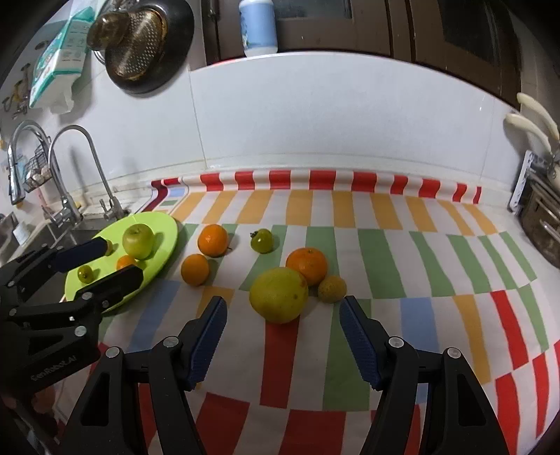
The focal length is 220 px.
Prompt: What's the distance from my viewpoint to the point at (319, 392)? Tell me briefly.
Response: Roughly 134 millimetres.

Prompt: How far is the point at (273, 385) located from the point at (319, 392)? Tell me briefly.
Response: Best guess: 36 millimetres.

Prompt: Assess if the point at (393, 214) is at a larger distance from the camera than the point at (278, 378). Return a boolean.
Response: True

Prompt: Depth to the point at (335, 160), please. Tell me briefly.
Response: It's roughly 356 millimetres from the lens.

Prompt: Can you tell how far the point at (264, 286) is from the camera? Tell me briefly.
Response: Depth: 170 millimetres.

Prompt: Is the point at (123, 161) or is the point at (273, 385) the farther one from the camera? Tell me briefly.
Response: the point at (123, 161)

